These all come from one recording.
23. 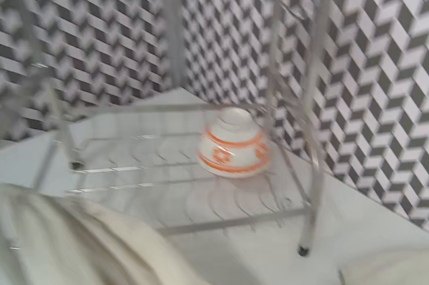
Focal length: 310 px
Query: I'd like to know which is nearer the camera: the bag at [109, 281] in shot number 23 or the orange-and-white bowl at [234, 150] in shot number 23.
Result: The bag.
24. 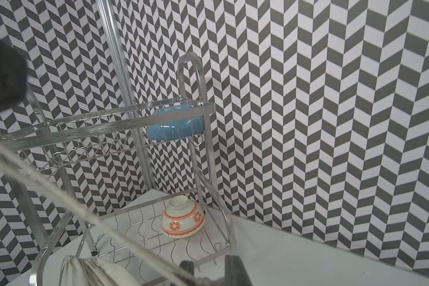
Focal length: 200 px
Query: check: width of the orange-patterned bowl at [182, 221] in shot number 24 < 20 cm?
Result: Yes.
